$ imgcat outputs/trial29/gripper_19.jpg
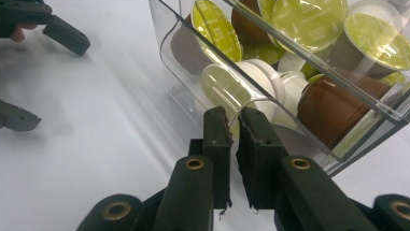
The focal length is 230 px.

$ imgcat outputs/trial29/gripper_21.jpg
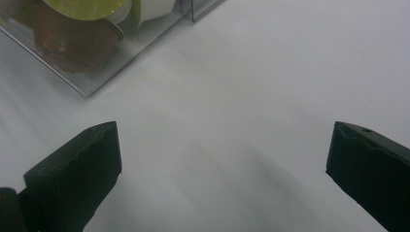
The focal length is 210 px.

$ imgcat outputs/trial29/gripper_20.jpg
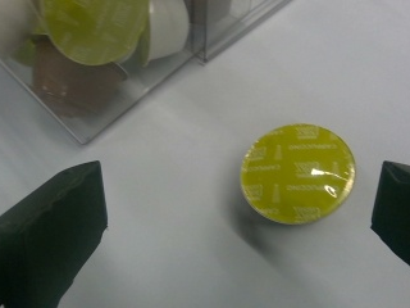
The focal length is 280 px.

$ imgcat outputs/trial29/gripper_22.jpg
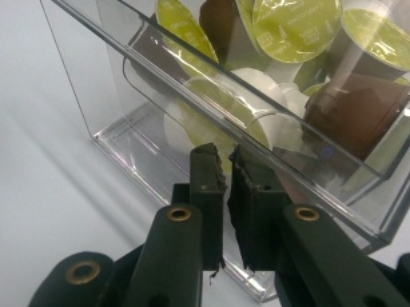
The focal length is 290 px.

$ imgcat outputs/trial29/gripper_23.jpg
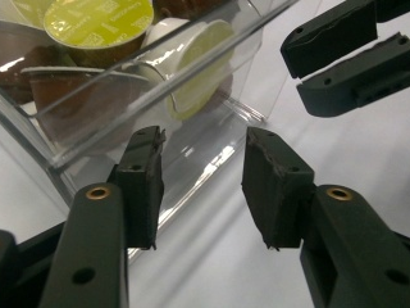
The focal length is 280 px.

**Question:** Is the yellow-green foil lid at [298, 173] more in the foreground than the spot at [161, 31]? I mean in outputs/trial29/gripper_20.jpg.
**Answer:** Yep

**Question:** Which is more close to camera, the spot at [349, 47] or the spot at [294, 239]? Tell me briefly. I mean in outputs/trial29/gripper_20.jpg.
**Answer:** Looks like the spot at [294, 239].

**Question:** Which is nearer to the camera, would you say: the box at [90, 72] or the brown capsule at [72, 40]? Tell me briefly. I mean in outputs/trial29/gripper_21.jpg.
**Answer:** Should be the brown capsule.

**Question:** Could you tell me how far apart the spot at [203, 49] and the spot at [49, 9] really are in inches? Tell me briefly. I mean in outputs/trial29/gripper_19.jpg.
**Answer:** About 7.4 inches.

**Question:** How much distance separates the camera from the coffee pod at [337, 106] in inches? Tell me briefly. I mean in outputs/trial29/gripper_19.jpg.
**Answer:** Maybe 4.0 inches.

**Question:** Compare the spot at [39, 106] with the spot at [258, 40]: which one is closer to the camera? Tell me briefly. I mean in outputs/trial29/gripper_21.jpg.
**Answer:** The spot at [39, 106], by the look of it.

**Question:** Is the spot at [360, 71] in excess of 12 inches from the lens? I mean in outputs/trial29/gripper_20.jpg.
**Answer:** Nope

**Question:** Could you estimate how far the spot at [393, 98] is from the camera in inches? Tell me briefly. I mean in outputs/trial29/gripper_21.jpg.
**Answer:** Its depth is about 5.8 inches.

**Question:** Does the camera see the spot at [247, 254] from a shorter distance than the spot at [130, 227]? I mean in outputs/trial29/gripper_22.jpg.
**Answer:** Yep

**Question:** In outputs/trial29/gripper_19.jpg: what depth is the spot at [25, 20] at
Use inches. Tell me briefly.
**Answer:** Estimated at 8.4 inches.

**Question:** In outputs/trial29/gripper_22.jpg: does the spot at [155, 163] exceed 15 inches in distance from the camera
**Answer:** Nope

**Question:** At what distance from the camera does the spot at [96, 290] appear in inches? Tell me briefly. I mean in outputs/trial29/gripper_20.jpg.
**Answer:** Close to 5.4 inches.

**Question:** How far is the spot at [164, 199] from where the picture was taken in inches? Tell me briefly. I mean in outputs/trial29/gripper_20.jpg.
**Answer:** It's about 6.2 inches away.

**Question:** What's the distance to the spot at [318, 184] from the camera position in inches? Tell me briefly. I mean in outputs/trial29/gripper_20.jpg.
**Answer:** It's roughly 4.8 inches from the lens.

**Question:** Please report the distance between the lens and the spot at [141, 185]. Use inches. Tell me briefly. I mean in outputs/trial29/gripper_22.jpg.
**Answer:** The camera is 7.5 inches from the spot at [141, 185].

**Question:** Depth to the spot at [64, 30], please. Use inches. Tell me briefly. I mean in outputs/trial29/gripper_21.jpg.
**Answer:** Depth: 4.4 inches.

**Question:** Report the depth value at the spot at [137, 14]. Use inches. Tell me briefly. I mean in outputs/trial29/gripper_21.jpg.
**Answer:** Estimated at 5.4 inches.

